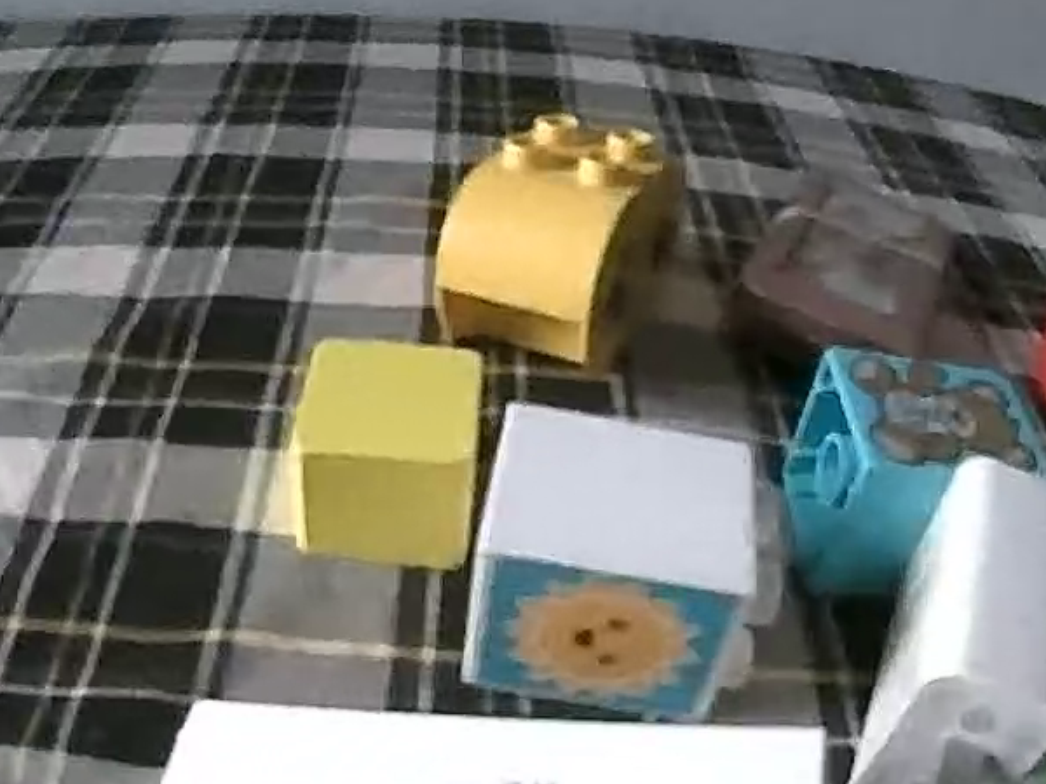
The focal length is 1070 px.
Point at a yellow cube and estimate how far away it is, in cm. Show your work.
Position in the image: (389, 422)
Edge pixels: (373, 560), (391, 343)
Span in pixels = sqrt((391 - 373)^2 + (560 - 343)^2) = 218 px
Physical span: about 3.7 cm
Distance from the camera = focal length * physical span / span in pixels = 1070 * 3.7 / 218 = 18.2 cm
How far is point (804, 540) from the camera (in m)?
0.18
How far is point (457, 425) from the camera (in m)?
0.17
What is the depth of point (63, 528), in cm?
18.1
